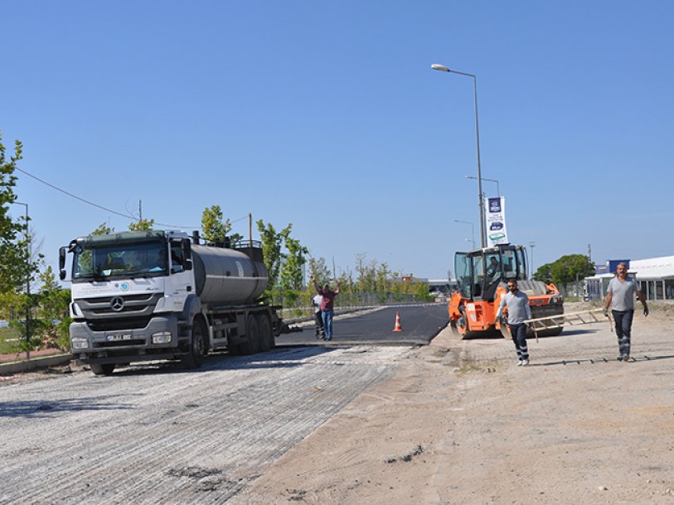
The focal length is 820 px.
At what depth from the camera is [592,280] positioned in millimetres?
69296

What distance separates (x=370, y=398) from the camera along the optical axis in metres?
12.7

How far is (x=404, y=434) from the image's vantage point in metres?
9.25

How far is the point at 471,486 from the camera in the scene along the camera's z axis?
6310mm

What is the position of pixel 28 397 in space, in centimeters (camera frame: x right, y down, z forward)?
(-515, 243, 1370)

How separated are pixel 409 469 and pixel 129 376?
11.5 m

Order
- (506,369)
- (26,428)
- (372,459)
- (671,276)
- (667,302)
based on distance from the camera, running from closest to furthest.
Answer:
1. (372,459)
2. (26,428)
3. (506,369)
4. (667,302)
5. (671,276)

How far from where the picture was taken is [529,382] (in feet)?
42.3

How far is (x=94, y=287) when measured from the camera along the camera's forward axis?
1775 cm

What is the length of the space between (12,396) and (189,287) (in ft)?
16.8

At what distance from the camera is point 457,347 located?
2323 cm

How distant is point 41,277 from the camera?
89.3 feet

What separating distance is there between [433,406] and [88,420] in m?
4.74

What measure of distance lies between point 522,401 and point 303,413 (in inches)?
117

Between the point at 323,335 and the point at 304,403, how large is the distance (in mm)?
14907

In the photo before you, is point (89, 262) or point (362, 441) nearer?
point (362, 441)

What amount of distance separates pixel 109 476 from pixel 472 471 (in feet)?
10.4

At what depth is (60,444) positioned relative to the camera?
8.93 metres

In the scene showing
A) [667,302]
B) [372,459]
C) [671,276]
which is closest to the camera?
[372,459]

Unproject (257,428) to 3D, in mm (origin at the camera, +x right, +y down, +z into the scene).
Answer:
(-958, 2121, 9858)

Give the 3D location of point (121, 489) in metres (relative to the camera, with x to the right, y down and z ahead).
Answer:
(-1.77, 1.95, 6.75)

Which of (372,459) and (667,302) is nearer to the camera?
(372,459)

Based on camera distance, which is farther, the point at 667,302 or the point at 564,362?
the point at 667,302
